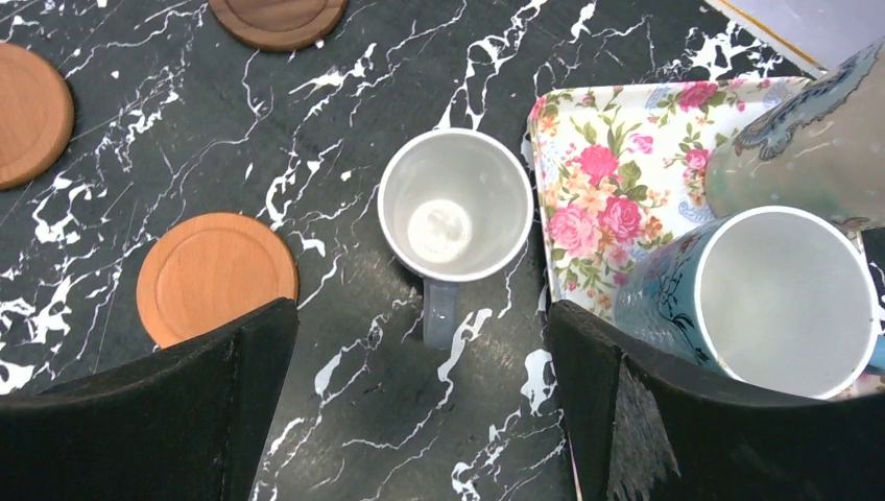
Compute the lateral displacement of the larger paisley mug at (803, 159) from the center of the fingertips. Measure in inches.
right: 7.4
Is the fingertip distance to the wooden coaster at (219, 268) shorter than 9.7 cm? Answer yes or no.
no
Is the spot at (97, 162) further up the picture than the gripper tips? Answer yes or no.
yes
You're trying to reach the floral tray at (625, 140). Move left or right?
right
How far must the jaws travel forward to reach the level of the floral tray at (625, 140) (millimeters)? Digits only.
168
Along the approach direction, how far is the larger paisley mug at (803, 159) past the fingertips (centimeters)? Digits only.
9.4
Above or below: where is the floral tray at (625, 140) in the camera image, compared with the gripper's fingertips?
above
